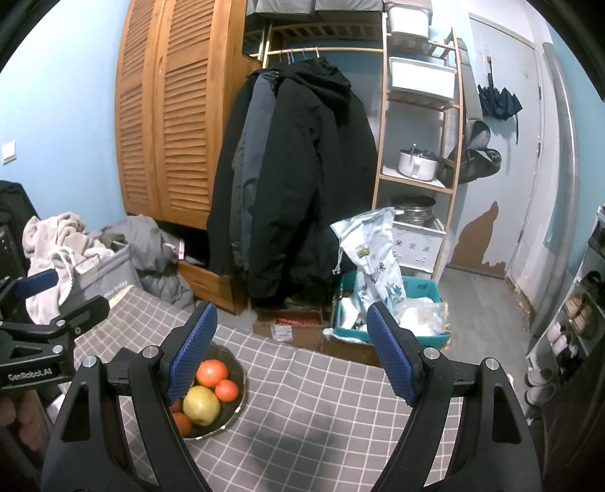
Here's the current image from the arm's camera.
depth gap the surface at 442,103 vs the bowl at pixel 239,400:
25 cm
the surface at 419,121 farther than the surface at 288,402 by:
46 cm
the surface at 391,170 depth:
81 cm
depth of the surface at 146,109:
73 cm
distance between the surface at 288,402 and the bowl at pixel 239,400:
9 cm
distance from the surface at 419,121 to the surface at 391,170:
32 cm
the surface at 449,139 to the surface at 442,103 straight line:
26 cm
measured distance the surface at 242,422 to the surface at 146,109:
113 cm
